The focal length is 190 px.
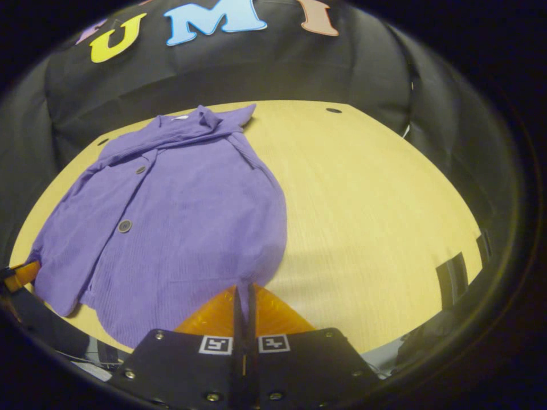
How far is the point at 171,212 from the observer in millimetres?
180

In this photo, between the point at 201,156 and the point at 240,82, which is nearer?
the point at 201,156

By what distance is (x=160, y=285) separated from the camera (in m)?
0.120

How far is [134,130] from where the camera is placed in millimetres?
454

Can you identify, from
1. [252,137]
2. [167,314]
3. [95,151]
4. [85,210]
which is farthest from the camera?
[95,151]

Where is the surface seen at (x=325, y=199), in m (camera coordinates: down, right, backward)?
(-0.007, 0.062, -0.212)

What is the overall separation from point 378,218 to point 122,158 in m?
0.440

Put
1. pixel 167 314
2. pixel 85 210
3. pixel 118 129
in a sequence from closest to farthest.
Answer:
pixel 167 314 < pixel 85 210 < pixel 118 129

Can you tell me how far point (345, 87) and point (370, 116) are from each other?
0.164 metres

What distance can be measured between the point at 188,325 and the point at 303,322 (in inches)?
2.57

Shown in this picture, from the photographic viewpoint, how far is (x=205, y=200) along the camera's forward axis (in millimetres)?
195

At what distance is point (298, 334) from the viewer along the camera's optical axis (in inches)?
2.58

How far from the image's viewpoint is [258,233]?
0.546 feet

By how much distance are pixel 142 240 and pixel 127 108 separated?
0.720m

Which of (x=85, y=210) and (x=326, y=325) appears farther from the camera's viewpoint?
(x=85, y=210)

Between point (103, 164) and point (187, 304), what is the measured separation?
1.188 feet

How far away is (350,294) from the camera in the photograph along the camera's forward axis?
131 mm

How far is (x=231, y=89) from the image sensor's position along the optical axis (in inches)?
20.23

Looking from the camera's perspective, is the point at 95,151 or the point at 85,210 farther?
the point at 95,151

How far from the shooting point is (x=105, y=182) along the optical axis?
0.713 feet

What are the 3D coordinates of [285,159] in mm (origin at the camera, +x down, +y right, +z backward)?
(-78, 19, -273)

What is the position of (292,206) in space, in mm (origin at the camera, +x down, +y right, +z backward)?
(2, 21, -203)

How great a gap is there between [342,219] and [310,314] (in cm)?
11.6
